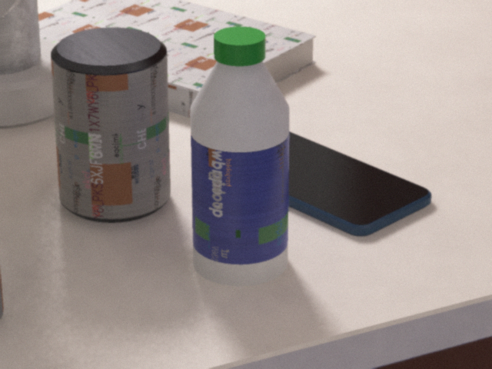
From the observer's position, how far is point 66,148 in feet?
3.341

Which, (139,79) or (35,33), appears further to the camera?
(35,33)

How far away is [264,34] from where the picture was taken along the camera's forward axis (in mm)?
921

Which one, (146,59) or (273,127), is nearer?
(273,127)

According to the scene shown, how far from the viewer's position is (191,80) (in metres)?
1.186

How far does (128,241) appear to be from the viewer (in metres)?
1.011

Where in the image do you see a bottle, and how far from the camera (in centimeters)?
(240, 165), 92.4 centimeters

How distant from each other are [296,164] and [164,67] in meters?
0.133

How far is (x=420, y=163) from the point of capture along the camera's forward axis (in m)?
1.112

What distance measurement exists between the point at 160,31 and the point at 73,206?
11.04 inches

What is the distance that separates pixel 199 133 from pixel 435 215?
0.642ft

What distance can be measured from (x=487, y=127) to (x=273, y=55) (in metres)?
0.178

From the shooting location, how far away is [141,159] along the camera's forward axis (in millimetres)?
1015

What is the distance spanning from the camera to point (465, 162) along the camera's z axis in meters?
1.113

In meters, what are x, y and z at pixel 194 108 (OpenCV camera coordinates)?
(-0.030, -0.044, 0.931)

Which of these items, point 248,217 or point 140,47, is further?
point 140,47

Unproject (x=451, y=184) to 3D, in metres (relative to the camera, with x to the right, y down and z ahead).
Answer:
(0.140, 0.000, 1.083)

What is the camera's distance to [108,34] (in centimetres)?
103.0
